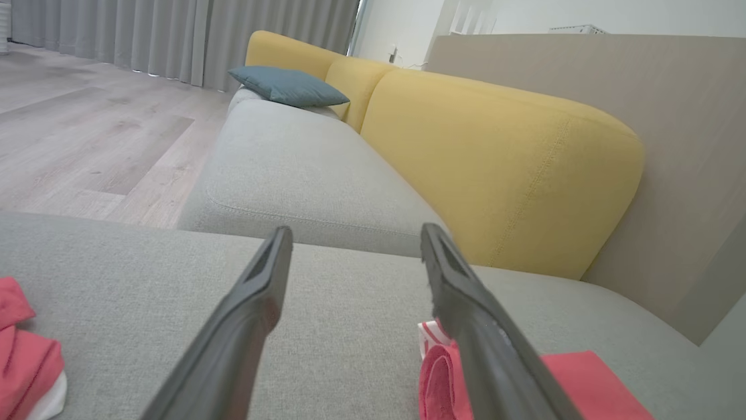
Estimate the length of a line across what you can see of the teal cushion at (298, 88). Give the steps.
True size ~ 65.1 cm
Opposite edges: (229, 71), (348, 101)
Size in the image = sqrt((348 - 229)**2 + (101 - 71)**2) = 123 px
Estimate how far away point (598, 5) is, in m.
1.161
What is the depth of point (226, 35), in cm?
319.2
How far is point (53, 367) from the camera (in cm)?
18.6
